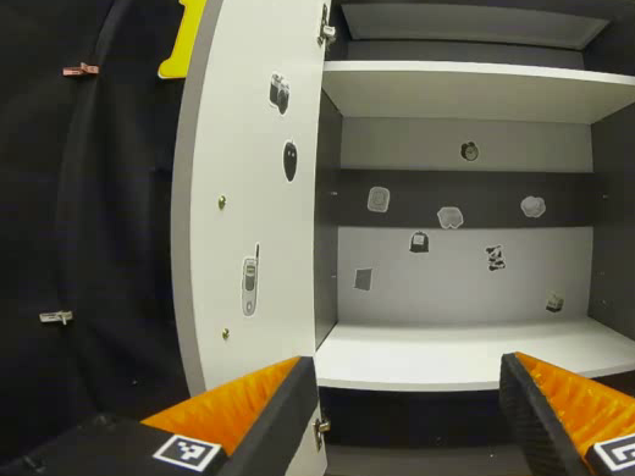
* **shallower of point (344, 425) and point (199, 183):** point (199, 183)
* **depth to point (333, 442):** 23 inches
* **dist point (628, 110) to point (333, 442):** 31 inches
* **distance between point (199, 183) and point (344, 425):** 23 inches
